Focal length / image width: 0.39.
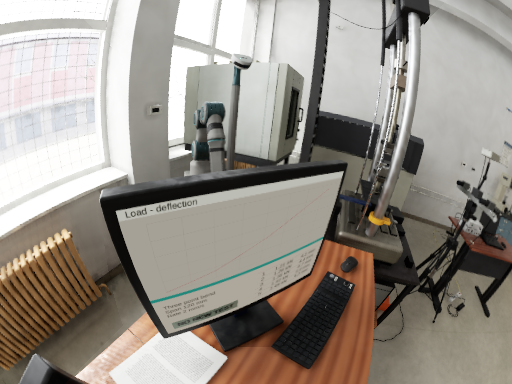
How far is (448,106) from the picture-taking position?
186.6 cm

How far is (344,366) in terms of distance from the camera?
0.39m

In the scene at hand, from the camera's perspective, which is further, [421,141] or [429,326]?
[421,141]

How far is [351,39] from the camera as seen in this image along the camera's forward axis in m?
2.22

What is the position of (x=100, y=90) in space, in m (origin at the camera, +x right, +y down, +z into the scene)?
(-1.222, -0.798, 1.063)

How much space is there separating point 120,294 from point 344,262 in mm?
1632

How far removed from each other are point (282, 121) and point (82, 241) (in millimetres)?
1718

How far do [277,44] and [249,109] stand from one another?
7.966ft

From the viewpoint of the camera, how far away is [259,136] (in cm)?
141.7

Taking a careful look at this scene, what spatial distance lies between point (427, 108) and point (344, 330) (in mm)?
3396

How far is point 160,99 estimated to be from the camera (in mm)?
1267

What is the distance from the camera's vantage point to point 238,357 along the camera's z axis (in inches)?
16.75

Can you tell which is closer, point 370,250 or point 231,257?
point 231,257

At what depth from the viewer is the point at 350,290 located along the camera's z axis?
0.65m

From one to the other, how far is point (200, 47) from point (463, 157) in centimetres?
430.8

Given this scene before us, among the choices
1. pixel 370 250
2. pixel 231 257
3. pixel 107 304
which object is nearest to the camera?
pixel 231 257

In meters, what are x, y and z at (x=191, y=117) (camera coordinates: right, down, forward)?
(-0.575, -0.664, 1.610)

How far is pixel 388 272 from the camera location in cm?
91.6

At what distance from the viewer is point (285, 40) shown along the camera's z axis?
2.67m

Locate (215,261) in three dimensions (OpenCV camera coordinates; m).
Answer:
(-0.072, 0.124, 0.332)

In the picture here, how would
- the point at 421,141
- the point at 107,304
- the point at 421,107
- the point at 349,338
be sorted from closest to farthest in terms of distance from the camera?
1. the point at 349,338
2. the point at 107,304
3. the point at 421,141
4. the point at 421,107

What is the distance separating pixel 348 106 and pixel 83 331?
4098 millimetres

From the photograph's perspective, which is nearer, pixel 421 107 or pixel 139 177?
pixel 139 177
